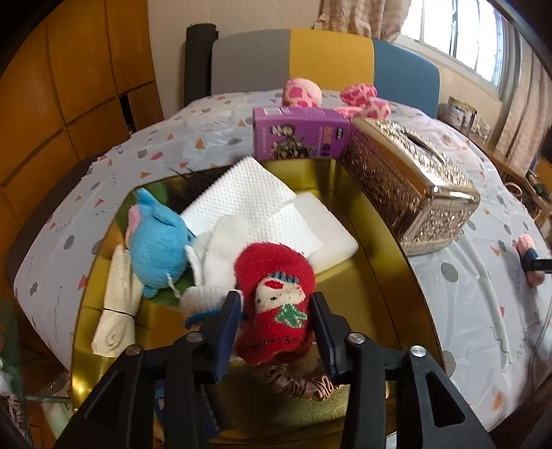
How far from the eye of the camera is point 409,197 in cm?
16.3

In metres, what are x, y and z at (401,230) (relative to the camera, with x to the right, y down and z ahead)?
(0.125, -0.011, 0.181)

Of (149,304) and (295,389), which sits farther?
(149,304)

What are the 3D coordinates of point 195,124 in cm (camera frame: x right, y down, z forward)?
(-21.0, -31.1, 47.6)

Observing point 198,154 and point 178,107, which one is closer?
point 198,154

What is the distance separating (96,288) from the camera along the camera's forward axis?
0.494 ft

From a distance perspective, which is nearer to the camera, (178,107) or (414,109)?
(414,109)

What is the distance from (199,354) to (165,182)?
0.766ft

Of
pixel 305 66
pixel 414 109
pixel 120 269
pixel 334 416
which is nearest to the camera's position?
pixel 334 416

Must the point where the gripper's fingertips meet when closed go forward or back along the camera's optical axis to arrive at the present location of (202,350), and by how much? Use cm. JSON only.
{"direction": "back", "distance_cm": 6.1}

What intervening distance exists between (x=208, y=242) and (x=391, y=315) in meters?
0.178

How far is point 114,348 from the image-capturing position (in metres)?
0.126

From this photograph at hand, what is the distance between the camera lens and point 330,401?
127 mm

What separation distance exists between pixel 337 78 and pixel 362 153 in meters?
0.787

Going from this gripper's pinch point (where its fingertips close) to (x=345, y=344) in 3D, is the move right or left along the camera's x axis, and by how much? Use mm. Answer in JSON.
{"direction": "right", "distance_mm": 28}

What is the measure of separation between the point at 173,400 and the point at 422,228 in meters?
0.226

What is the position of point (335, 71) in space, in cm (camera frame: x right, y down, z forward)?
(27.1, -74.2, 67.7)

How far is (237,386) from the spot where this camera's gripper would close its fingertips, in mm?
85

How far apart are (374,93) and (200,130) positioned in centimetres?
40.1

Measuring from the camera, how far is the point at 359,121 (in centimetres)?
22.8

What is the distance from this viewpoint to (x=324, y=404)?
0.126 m

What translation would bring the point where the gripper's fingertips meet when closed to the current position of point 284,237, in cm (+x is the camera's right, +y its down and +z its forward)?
(1.0, -3.8, 5.5)

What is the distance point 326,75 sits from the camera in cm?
69.8

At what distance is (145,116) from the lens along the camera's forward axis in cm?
95.3

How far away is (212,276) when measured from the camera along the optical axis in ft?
0.493

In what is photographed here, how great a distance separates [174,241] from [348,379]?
15.3cm

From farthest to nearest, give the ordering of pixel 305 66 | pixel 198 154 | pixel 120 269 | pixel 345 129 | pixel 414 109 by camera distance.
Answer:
pixel 305 66 → pixel 414 109 → pixel 198 154 → pixel 345 129 → pixel 120 269
